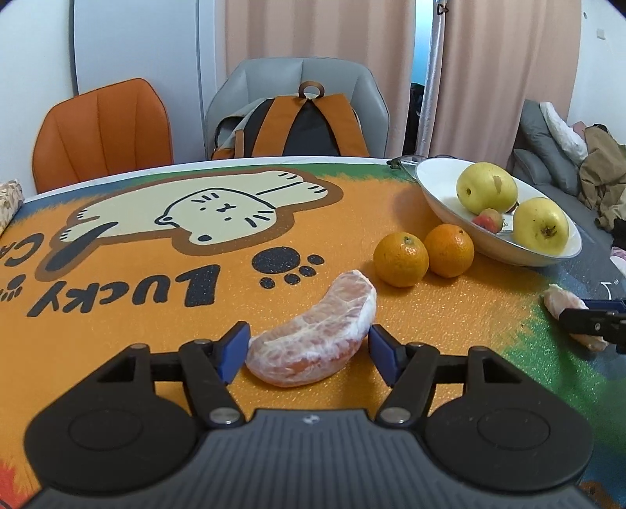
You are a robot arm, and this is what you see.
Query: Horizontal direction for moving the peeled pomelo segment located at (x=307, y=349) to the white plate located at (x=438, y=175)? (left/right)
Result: Right.
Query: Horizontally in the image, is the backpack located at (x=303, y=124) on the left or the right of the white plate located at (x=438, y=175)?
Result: Left.
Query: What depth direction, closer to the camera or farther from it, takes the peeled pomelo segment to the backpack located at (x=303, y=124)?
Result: Farther.
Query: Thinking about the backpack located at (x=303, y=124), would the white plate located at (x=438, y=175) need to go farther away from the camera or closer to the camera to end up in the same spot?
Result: Farther.
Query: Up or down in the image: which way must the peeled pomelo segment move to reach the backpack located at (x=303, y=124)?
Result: Up.
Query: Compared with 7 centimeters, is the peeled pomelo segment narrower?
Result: Yes.
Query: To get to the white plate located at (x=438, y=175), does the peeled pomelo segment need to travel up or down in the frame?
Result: Up.
